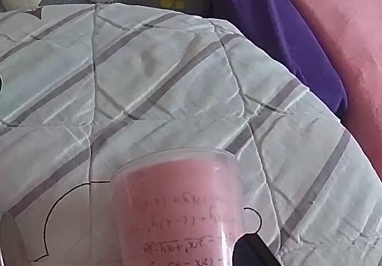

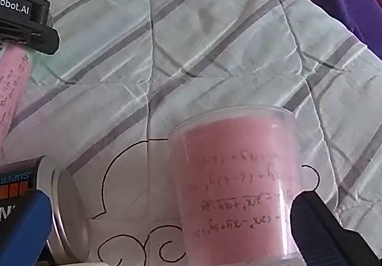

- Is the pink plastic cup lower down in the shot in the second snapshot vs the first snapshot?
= no
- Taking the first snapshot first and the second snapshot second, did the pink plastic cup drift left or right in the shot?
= right
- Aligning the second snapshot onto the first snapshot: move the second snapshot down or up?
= down
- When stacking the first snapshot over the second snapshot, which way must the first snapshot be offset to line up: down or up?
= up
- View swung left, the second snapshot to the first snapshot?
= no
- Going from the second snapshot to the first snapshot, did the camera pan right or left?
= right
